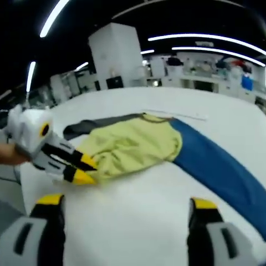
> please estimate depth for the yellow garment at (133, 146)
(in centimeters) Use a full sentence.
In camera coordinates, the yellow garment at (133, 146) has a depth of 25.3 cm.
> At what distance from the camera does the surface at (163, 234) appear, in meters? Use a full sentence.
From the viewpoint of this photo, the surface at (163, 234) is 0.111 m away.
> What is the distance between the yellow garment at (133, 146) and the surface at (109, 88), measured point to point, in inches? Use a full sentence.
The straight-line distance between the yellow garment at (133, 146) and the surface at (109, 88) is 111.5 in.
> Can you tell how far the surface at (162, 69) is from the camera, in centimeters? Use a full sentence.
The surface at (162, 69) has a depth from the camera of 212.7 cm.
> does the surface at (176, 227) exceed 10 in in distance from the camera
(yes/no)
no
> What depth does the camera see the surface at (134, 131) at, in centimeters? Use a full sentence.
The surface at (134, 131) lies at roughly 36.4 cm from the camera.
